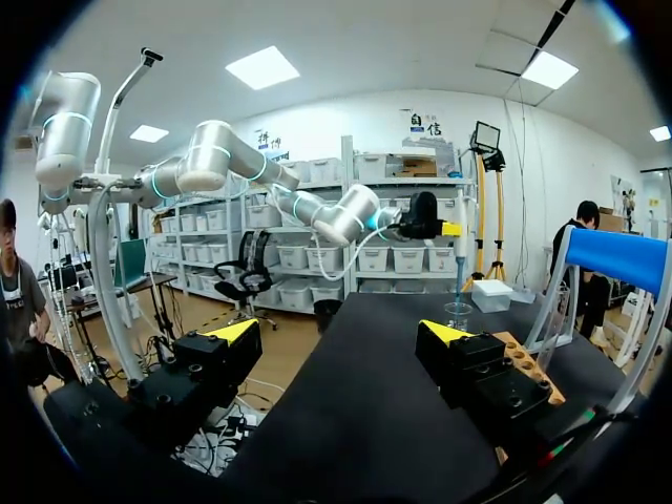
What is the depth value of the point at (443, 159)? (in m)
2.14 m

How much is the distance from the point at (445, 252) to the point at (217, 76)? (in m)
2.95 m

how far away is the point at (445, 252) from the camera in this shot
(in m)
1.77 m

